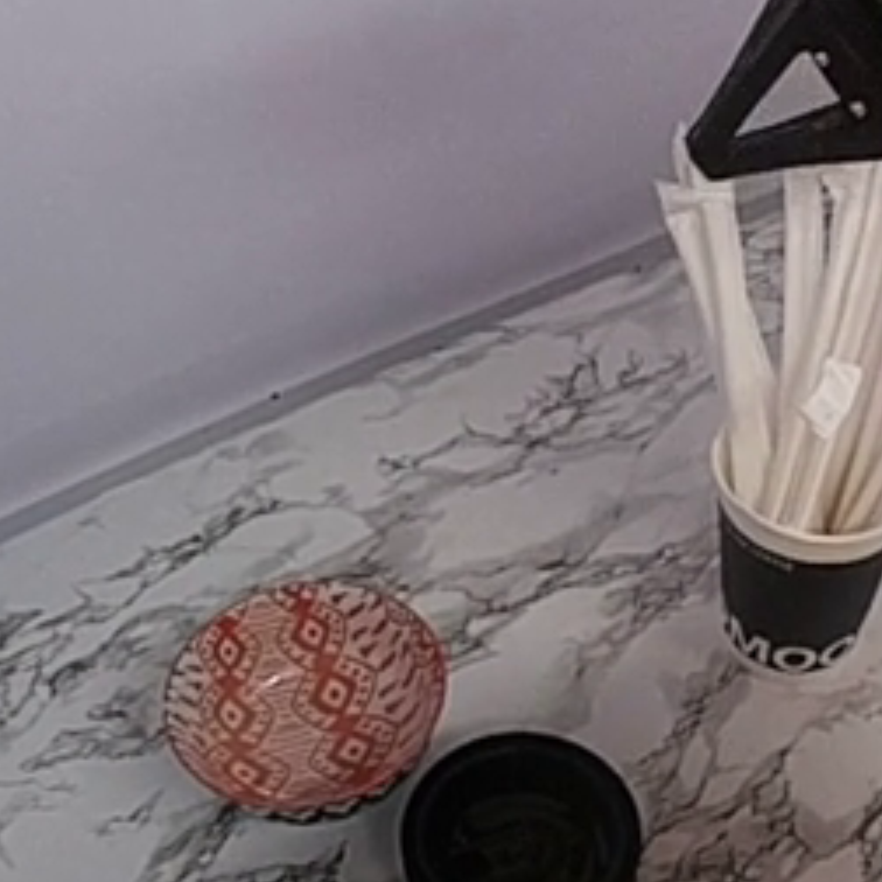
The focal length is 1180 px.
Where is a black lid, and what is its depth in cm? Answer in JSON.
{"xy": [516, 841], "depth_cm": 44.5}
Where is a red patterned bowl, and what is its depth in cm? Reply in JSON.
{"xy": [306, 691], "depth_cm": 53.4}
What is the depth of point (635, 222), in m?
0.771
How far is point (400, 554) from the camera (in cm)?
60.2
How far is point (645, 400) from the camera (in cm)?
65.2
